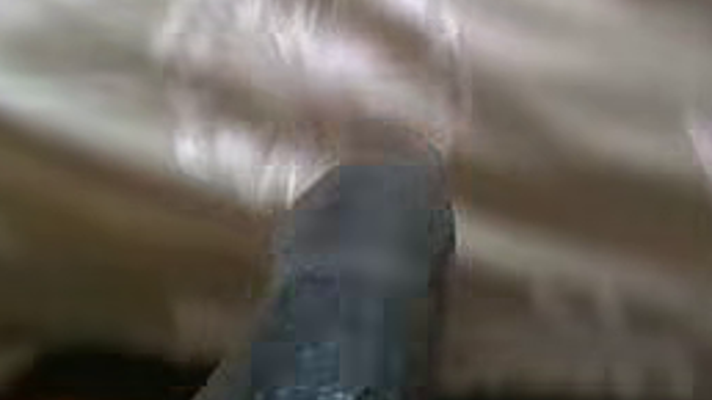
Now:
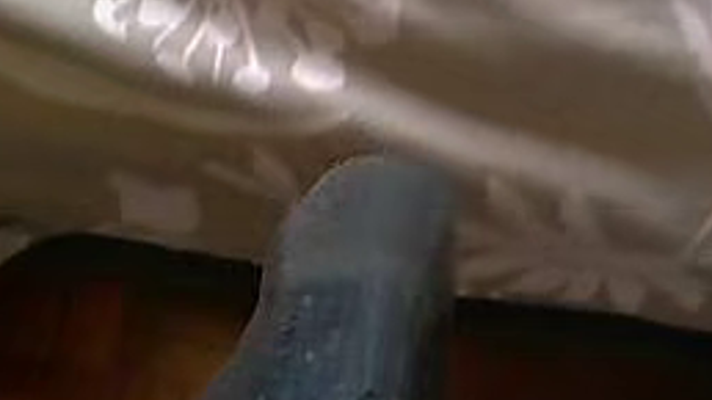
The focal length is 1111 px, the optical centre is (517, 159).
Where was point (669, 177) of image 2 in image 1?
[683, 272]
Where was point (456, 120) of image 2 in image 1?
[500, 232]
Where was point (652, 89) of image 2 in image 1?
[669, 199]
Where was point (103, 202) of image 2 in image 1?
[160, 320]
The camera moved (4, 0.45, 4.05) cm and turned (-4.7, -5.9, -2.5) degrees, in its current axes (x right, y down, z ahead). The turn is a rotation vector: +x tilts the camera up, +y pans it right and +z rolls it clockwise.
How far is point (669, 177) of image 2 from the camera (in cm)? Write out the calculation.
Same point in image 1: (683, 272)
Lens distortion: small
With the camera's turn undone = (683, 272) rotated by (4.7, 5.9, 2.5) degrees = (798, 192)
Disparity in x = 798 - 669 = 129 px
Pixels from centre = 798 - 517 = 281 px
Depth = (focal length · move right - pixels from centre · move ahead) / disparity = (1111 · 4 - 281 · 4.05) / 129 = (4444 - 1138.05) / 129 = 3305.95 / 129 = 25.6 cm
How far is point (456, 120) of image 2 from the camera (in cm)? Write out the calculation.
Same point in image 1: (500, 232)
Lens distortion: small
With the camera's turn undone = (500, 232) rotated by (4.7, 5.9, 2.5) degrees = (613, 142)
Disparity in x = 613 - 456 = 157 px
Pixels from centre = 613 - 517 = 96 px
Depth = (focal length · move right - pixels from centre · move ahead) / disparity = (1111 · 4 - 96 · 4.05) / 157 = (4444 - 388.8) / 157 = 4055.2 / 157 = 25.8 cm
